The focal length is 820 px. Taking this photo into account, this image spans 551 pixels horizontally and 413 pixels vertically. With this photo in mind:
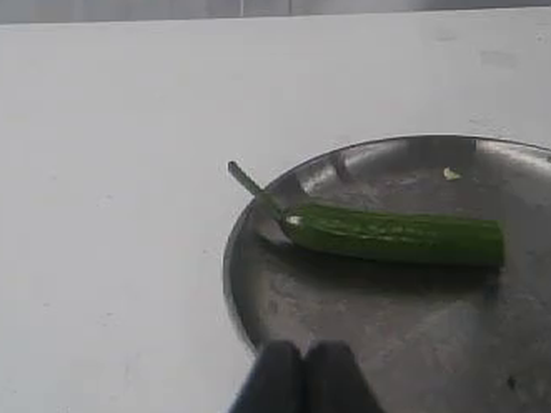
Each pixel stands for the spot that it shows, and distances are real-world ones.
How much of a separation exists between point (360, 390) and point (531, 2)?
2.068 ft

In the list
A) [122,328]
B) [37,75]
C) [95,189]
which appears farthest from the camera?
[37,75]

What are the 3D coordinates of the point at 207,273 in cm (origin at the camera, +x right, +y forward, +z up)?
(-3.1, 37.5, -3.1)

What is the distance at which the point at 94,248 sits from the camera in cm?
39.0

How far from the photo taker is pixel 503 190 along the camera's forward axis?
42.8 centimetres

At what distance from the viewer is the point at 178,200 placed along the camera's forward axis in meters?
0.426

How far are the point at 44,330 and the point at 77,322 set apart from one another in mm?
14

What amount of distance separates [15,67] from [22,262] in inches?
9.00

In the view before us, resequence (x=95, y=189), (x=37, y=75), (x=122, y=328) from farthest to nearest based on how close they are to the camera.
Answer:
(x=37, y=75), (x=95, y=189), (x=122, y=328)

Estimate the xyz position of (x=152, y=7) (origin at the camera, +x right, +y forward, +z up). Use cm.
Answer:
(-9.7, 64.6, 15.7)

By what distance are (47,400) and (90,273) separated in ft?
0.248

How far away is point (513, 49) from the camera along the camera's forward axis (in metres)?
0.607

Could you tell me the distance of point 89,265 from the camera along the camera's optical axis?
380 mm

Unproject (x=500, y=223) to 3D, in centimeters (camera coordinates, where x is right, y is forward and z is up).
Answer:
(11.1, 40.3, -0.9)

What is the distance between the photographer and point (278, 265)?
14.55 inches

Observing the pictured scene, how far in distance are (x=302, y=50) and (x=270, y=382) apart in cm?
51.7

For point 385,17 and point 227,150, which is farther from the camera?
point 385,17

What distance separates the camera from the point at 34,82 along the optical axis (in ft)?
1.787

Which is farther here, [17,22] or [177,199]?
[17,22]

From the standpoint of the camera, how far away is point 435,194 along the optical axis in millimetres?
424

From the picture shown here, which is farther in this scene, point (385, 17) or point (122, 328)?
point (385, 17)

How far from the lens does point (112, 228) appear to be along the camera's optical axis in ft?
1.326

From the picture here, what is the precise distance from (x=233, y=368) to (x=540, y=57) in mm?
381
